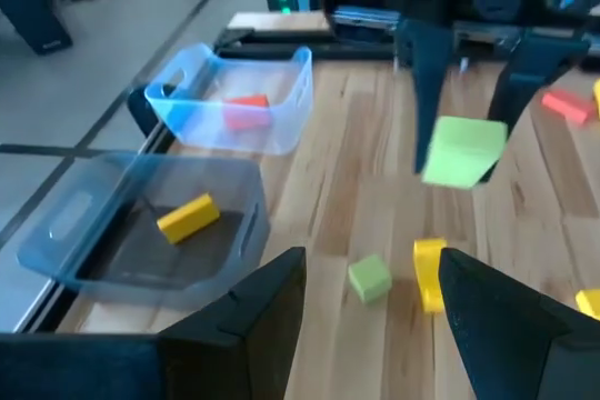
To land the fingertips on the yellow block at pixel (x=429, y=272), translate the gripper 7.0 centimeters right, 12.7 centimeters down and 20.8 centimeters forward.
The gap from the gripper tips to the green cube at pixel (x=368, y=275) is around 22.8 centimeters.
